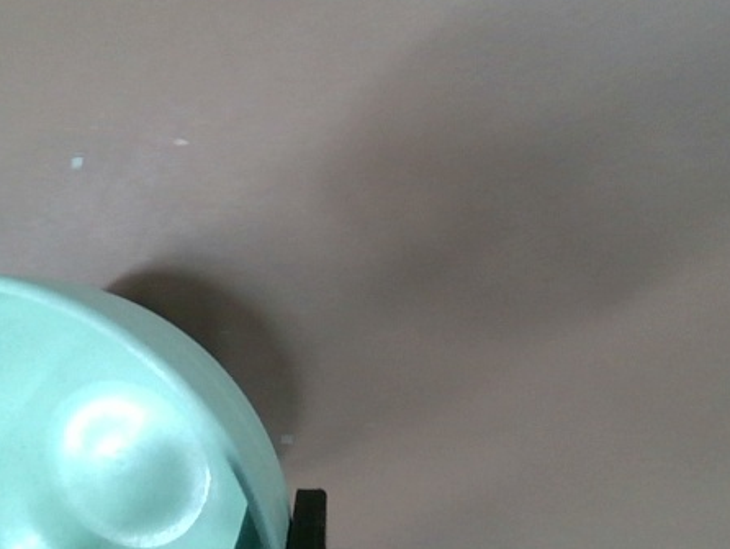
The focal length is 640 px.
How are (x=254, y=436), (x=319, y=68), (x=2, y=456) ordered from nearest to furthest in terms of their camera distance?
(x=254, y=436) → (x=2, y=456) → (x=319, y=68)

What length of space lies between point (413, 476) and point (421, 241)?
13.0cm

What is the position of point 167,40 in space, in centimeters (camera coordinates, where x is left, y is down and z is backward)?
(8.8, -10.4, -27.8)

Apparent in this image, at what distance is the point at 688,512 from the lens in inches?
12.30

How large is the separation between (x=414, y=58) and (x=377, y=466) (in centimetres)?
20.5

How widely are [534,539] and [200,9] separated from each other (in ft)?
1.01

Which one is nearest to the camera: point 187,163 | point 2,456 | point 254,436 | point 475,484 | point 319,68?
point 254,436

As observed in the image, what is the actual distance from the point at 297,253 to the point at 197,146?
0.07 m

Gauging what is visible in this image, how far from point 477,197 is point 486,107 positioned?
0.124 ft

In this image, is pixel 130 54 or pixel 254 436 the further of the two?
pixel 130 54

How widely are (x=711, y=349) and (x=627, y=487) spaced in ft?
0.27

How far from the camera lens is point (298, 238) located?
300mm

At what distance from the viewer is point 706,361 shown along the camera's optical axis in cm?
28.6

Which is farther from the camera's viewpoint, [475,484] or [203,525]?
[475,484]

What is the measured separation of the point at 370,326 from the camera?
309 millimetres

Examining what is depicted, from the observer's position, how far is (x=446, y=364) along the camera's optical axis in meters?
0.31

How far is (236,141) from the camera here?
289 millimetres

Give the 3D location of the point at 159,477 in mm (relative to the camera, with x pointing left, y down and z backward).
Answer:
(63, 62, -189)

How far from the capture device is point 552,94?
0.26 metres

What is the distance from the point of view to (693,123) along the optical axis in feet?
0.83

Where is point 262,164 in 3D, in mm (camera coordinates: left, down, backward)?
(47, -50, -290)

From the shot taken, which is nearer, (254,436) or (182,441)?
(254,436)

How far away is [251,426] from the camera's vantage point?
14.2 centimetres
